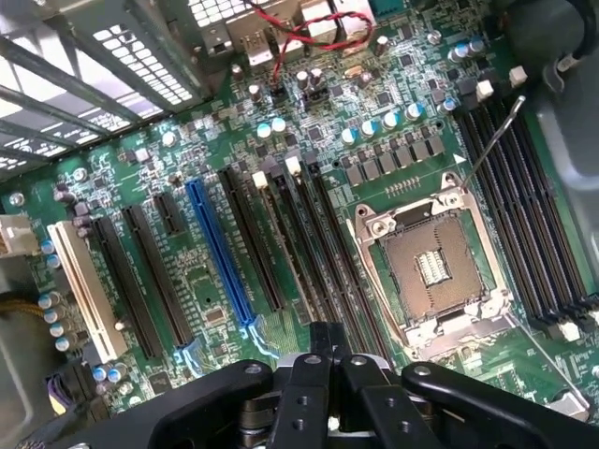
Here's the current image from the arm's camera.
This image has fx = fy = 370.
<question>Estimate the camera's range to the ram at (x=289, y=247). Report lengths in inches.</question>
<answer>Around 8.7 in.</answer>
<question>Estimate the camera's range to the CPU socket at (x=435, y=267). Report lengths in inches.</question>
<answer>Around 8.8 in.</answer>
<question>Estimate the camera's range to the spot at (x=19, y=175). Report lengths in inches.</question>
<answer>Around 8.7 in.</answer>
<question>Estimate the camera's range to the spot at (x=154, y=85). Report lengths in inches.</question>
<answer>Around 6.9 in.</answer>
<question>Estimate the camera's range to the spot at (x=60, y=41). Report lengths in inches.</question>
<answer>Around 4.9 in.</answer>
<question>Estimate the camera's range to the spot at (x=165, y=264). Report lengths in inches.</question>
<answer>Around 8.9 in.</answer>
